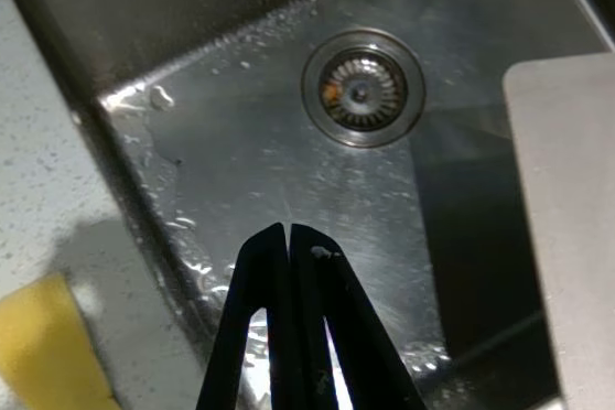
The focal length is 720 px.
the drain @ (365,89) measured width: 12 centimeters
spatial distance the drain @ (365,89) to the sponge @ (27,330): 42 centimeters
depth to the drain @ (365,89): 68 centimeters
